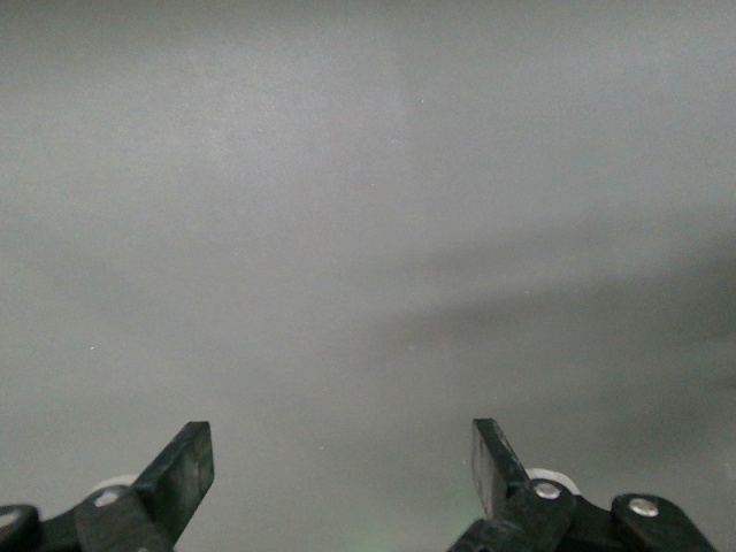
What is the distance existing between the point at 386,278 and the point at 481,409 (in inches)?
8.56

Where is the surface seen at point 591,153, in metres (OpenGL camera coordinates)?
(0.251, 0.145, -0.505)

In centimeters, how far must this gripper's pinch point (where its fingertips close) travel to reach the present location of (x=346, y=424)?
44.1

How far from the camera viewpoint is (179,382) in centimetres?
56.6

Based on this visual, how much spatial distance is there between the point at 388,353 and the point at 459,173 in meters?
0.23

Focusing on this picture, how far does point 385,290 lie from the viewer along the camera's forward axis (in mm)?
541

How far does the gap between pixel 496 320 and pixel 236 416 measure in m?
0.36

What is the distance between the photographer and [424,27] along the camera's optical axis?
0.47 m

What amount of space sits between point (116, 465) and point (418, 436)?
16.01 inches

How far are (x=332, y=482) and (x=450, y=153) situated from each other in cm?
45.5

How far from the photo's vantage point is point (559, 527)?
93 mm

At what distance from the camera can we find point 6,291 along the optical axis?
1.746ft

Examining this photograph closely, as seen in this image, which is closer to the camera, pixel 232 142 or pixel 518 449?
pixel 232 142

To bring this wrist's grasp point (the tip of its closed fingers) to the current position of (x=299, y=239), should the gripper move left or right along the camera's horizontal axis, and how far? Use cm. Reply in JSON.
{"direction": "left", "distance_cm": 7.4}

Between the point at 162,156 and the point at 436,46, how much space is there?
325 millimetres

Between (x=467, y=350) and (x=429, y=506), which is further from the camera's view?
(x=429, y=506)

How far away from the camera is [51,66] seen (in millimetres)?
472

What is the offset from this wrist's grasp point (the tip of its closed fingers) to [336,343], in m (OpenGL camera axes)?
(-0.034, -0.015, -0.392)

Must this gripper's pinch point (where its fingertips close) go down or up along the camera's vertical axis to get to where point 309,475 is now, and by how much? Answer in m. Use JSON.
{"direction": "down", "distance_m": 0.203}

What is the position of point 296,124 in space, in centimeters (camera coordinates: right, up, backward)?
(-8.3, 17.3, -49.1)

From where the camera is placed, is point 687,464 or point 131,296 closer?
point 131,296

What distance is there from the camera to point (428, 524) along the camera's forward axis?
628mm

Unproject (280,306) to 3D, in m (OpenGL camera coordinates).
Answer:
(-0.112, -0.031, -0.544)

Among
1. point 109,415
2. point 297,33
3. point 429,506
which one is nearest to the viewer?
point 297,33

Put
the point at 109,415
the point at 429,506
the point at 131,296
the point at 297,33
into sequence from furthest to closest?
1. the point at 429,506
2. the point at 109,415
3. the point at 131,296
4. the point at 297,33

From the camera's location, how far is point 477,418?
0.59 metres

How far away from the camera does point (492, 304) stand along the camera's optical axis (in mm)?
548
